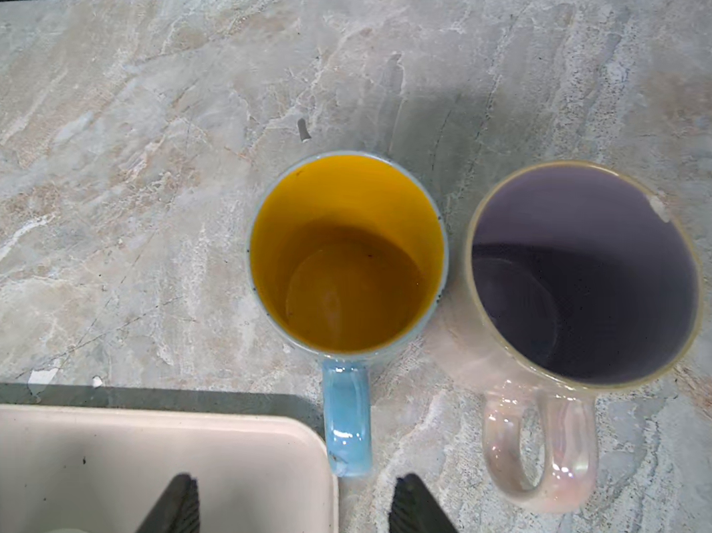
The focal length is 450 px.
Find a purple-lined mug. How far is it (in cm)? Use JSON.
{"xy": [557, 305], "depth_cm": 27.0}
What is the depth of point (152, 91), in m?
0.366
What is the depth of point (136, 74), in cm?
37.2
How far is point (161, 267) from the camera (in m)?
0.317
